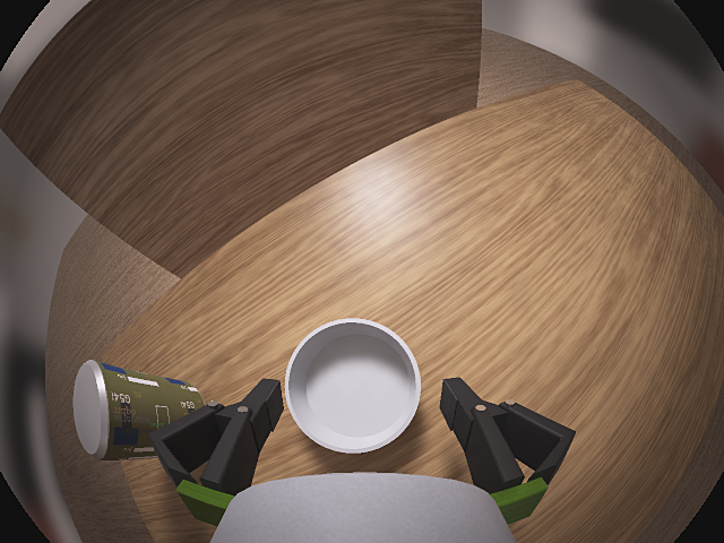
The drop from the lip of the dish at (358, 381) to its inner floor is 2.2 cm.
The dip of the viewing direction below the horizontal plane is 62°.
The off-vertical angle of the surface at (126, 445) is 0°.
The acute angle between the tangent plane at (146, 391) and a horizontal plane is 90°.
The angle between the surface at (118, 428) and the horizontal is 90°.
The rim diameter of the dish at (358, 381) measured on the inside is 8.3 cm.
